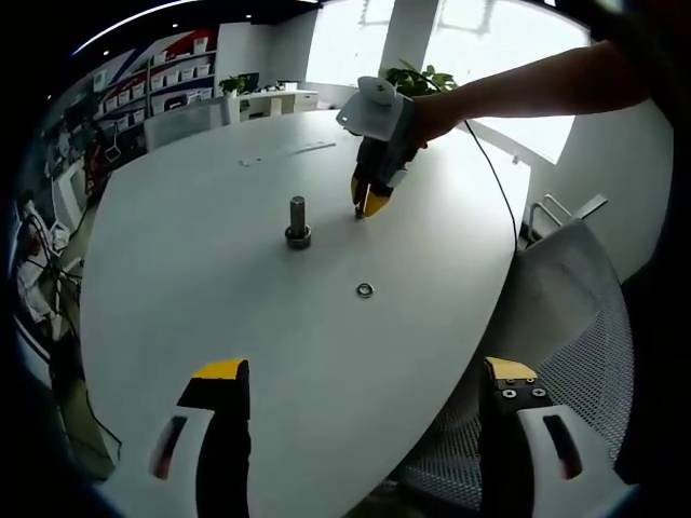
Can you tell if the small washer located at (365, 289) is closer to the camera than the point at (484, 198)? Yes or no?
yes

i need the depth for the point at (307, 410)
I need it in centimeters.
That's 16.0 centimeters.

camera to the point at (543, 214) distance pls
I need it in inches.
Estimated at 51.9 inches.

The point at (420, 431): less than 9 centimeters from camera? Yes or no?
no

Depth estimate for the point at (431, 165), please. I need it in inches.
Roughly 25.2 inches from the viewpoint.

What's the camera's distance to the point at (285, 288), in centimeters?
I'd say 24.6 centimeters.

